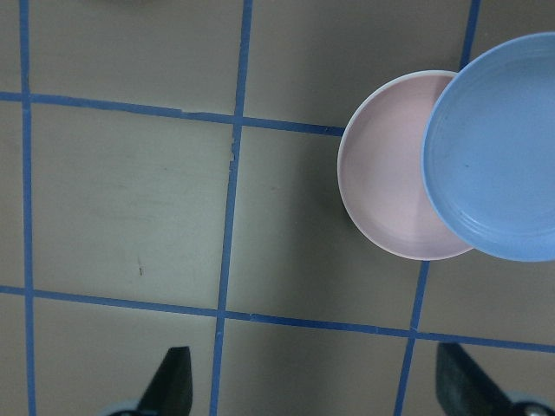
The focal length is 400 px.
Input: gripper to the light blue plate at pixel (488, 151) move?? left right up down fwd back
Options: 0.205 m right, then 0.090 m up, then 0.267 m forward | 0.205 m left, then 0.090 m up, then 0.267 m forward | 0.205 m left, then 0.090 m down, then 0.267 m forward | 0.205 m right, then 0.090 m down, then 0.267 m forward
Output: 0.205 m right, then 0.090 m up, then 0.267 m forward
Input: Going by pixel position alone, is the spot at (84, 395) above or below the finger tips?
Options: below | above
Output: below
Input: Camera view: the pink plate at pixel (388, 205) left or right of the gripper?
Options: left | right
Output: right
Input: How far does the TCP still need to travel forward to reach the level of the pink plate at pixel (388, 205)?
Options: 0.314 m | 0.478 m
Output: 0.314 m
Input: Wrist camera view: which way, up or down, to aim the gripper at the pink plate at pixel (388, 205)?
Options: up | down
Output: up
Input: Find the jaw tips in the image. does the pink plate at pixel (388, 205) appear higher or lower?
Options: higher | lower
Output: higher
